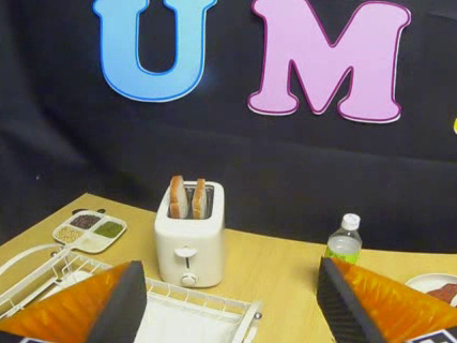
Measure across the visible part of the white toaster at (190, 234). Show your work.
Physical size ~ 11.3 cm
Edge pixels: (155, 234), (222, 234)
Apparent size = 222 - 155 = 67 px
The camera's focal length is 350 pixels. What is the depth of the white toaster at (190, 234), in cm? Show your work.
Depth = focal length * physical size / apparent size = 350 * 11.3 / 67 = 59.0 cm
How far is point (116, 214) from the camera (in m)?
0.84
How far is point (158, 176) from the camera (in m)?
0.91
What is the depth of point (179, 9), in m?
0.77
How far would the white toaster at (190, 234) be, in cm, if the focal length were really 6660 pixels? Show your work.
Depth = focal length * physical size / apparent size = 6660 * 11.3 / 67 = 1123.3 cm
